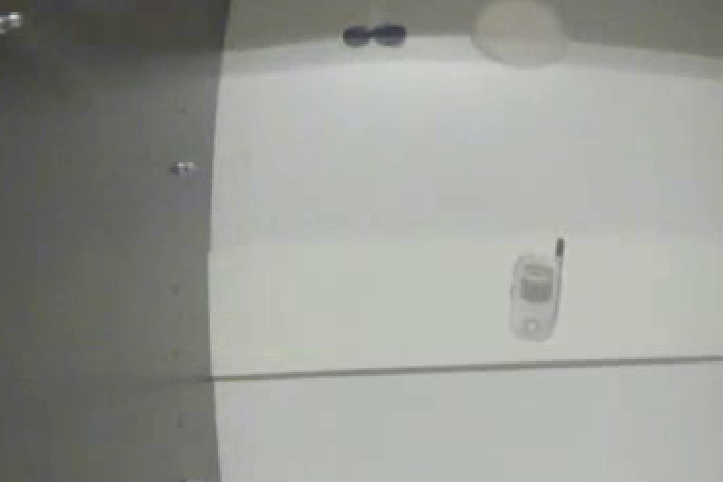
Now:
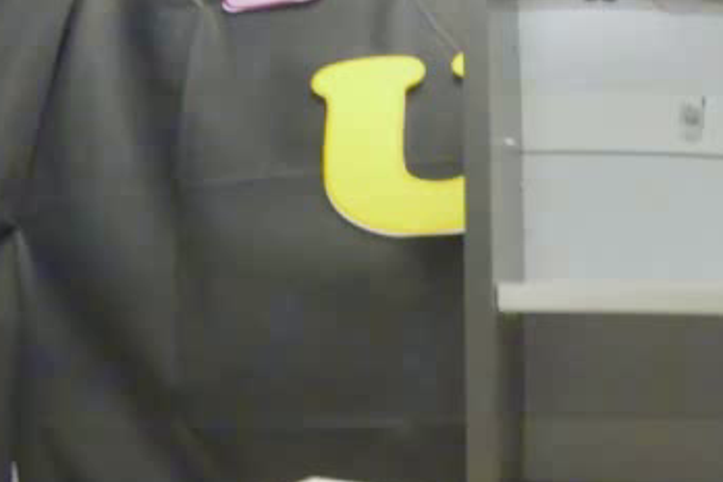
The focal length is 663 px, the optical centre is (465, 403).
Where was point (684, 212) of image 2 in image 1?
[521, 472]
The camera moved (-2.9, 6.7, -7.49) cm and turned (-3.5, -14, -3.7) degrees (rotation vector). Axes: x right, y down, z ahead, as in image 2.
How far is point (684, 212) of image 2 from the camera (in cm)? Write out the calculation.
In image 1: (521, 472)
Lens distortion: too large to triangulate
Estimated depth ≈ 17.0 cm
